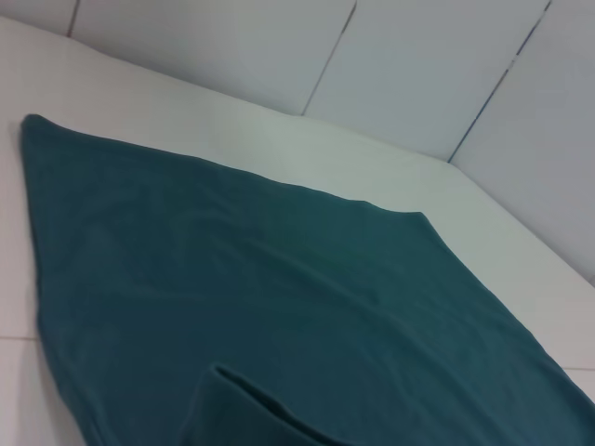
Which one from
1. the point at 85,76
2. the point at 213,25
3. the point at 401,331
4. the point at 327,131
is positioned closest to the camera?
the point at 401,331

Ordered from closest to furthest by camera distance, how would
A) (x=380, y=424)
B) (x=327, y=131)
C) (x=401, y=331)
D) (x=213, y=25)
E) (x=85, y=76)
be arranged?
(x=380, y=424)
(x=401, y=331)
(x=85, y=76)
(x=213, y=25)
(x=327, y=131)

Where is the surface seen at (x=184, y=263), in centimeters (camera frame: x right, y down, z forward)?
(-8.6, 3.0, 45.7)

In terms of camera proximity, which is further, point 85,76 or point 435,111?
point 435,111

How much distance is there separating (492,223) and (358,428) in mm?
673

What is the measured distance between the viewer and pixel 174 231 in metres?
0.49

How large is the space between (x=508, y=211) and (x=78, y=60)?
793mm

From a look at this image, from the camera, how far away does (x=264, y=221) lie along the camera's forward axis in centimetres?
58.2

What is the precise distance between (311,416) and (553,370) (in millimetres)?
334

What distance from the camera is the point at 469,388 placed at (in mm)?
490

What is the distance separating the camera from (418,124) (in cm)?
112.6

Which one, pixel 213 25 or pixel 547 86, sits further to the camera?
pixel 547 86

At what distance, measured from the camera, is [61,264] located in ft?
1.29

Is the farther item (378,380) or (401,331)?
(401,331)

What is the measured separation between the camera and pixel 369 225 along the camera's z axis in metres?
0.70

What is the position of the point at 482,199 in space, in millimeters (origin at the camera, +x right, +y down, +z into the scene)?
(362, -52, 1076)

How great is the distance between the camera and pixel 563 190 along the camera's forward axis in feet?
3.28

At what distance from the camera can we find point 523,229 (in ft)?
3.39

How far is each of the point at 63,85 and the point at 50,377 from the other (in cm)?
44.0

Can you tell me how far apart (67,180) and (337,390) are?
0.923 feet

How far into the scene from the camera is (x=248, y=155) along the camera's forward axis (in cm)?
73.2

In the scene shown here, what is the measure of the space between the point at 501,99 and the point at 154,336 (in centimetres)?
96.6

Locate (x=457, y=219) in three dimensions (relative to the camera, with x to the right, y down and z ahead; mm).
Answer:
(264, -11, 900)
